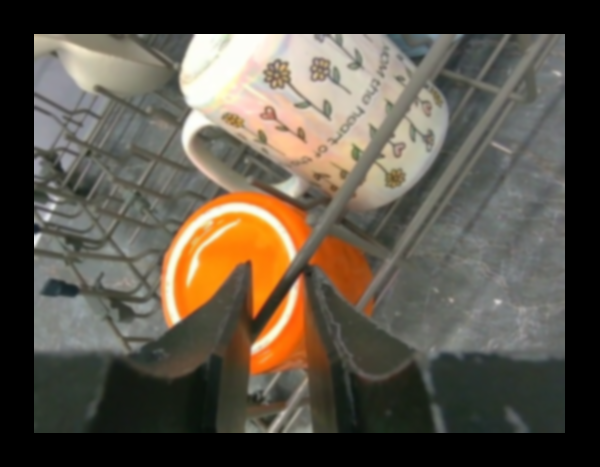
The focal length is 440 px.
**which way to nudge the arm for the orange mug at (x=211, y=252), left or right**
left

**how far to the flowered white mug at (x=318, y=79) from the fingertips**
3.5 inches

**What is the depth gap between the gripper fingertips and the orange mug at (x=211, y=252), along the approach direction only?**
1.5 inches

